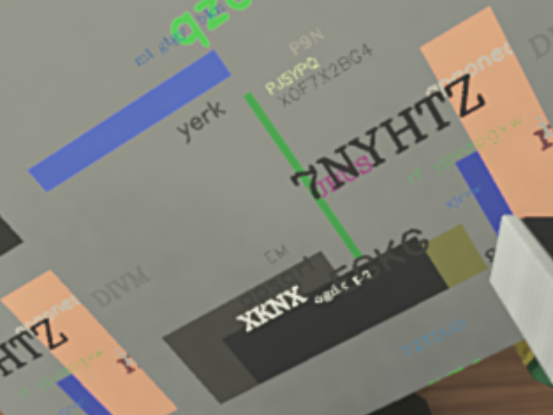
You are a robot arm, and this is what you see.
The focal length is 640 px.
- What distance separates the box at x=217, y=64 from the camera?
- around 14.9 centimetres
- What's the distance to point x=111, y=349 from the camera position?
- around 18.8 centimetres
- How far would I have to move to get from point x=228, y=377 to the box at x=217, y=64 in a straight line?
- around 9.5 centimetres
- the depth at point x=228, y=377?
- around 19.5 centimetres
